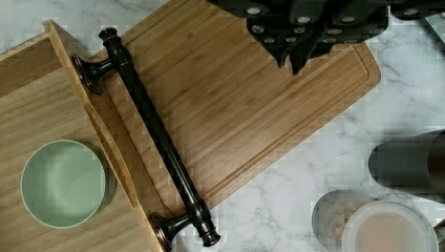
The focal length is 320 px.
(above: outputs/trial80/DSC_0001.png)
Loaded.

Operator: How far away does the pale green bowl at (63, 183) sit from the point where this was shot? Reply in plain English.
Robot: Estimated at 0.466 m.
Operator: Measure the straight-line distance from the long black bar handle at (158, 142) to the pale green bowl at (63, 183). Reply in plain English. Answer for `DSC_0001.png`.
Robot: Somewhere around 0.165 m.
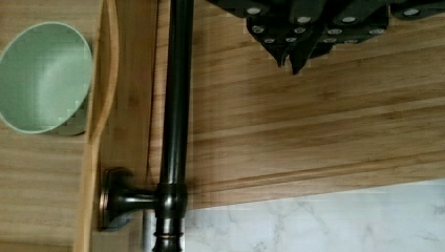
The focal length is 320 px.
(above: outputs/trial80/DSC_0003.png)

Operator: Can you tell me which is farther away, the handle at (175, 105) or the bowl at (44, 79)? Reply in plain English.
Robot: Looks like the bowl.
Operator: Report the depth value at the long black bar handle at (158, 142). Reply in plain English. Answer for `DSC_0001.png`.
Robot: Around 0.416 m.
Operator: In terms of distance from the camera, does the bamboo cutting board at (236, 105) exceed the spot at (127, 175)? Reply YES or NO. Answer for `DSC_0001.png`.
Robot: YES
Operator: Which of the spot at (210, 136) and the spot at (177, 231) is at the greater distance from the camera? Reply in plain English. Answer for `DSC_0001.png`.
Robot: I think the spot at (210, 136).
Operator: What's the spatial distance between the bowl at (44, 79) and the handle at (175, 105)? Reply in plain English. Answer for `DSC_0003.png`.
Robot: My estimate is 0.188 m.
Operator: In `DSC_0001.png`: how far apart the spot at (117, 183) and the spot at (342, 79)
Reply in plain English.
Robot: That's roughly 0.373 m.
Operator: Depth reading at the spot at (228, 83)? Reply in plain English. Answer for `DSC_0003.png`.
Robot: Roughly 0.354 m from the viewpoint.
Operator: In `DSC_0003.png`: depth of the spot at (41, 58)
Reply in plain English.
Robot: Around 0.359 m.
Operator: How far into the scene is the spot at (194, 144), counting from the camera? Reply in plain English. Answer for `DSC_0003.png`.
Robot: 0.350 m, roughly.
